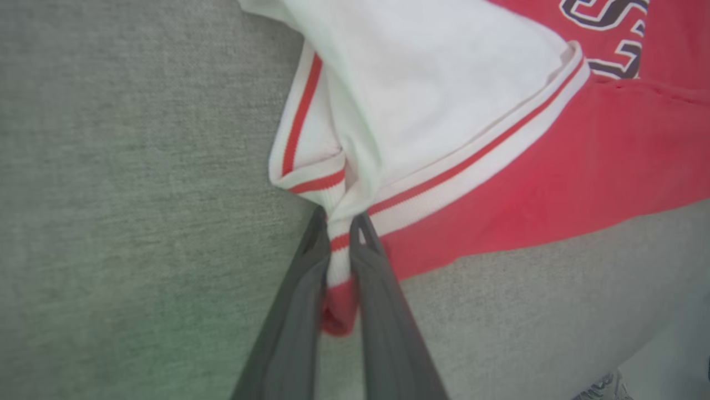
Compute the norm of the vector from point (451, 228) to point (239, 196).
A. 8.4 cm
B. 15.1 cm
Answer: A
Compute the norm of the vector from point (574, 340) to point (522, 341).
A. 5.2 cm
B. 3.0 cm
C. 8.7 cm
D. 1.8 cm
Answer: A
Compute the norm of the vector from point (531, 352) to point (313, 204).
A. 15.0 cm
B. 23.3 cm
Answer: A
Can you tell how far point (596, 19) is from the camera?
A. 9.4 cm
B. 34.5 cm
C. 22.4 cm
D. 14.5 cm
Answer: D
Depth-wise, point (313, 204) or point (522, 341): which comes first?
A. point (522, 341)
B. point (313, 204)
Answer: B
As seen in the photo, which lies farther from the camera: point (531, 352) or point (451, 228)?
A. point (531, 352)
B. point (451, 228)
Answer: A
